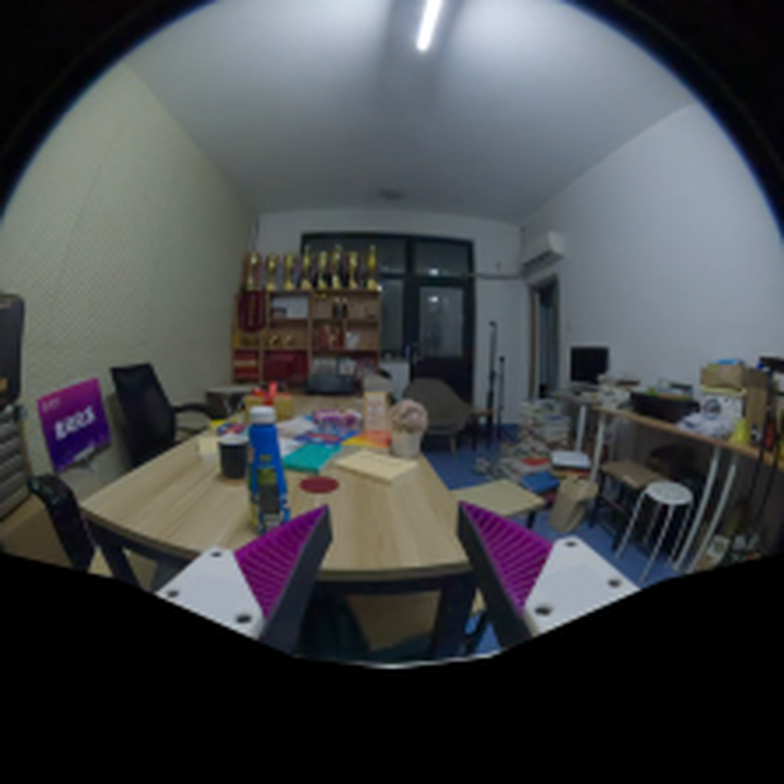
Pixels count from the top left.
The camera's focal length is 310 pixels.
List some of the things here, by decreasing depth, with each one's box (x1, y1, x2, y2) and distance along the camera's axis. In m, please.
gold trophy: [245, 252, 262, 290], 3.358 m
white air conditioner: [522, 231, 564, 273], 2.996 m
black office chair: [304, 374, 357, 396], 2.784 m
black computer monitor: [570, 346, 609, 385], 2.535 m
black office chair: [112, 364, 210, 469], 1.448 m
potted flower: [388, 399, 427, 458], 0.876 m
beige notebook: [332, 452, 416, 483], 0.775 m
dark red round coaster: [301, 476, 340, 494], 0.669 m
black cup: [217, 434, 248, 480], 0.611 m
blue bottle: [248, 406, 290, 532], 0.439 m

